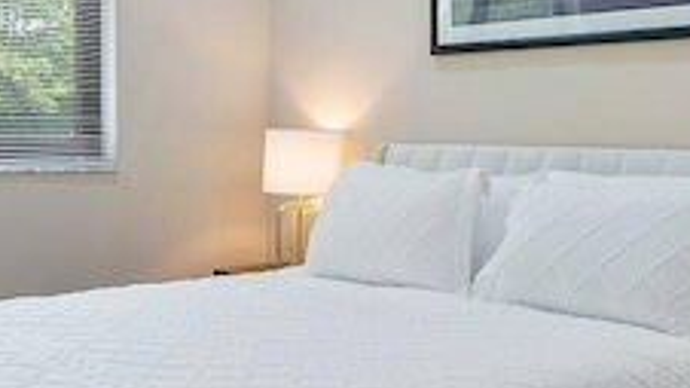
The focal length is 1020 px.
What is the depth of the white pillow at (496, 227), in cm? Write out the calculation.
Opposite edges: (532, 173), (473, 272)
Real size ≈ 34.6 cm
Size in the image = sqrt((532 - 473)^2 + (272 - 173)^2) = 115 px
Depth = focal length * real size / size in the image = 1020 * 34.6 / 115 = 306.9 cm
